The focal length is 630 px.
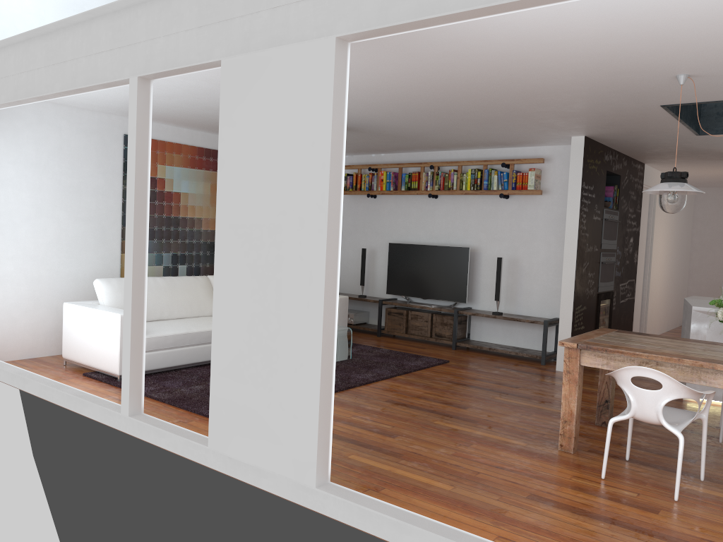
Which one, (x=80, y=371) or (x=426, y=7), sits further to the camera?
(x=80, y=371)

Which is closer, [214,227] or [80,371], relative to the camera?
[80,371]

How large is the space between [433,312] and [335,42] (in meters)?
5.66

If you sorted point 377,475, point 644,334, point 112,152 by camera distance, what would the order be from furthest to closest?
point 112,152, point 644,334, point 377,475

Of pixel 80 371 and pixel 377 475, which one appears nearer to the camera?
pixel 377 475

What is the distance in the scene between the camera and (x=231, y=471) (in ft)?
11.4

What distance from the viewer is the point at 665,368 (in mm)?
3772

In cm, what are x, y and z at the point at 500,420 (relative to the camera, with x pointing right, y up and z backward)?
(106, -115, -478)

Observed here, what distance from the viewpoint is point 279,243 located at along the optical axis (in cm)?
307

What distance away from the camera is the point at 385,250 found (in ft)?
28.9

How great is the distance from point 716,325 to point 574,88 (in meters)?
2.57

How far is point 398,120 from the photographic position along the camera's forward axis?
243 inches

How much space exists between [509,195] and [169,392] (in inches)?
183

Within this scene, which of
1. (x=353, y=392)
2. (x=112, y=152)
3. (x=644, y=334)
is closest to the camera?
(x=644, y=334)

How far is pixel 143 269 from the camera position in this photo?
3.91 meters

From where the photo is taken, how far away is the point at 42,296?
6178 mm

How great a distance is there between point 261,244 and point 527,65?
2.15m

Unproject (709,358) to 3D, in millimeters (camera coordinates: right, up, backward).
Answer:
(2080, -521, -3738)

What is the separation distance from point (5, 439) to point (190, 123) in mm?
3983

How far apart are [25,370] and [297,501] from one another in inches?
116

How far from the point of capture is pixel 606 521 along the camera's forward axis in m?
3.12

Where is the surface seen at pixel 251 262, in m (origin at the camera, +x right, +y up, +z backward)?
(-0.56, 0.05, -3.20)

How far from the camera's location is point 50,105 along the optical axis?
6107 mm
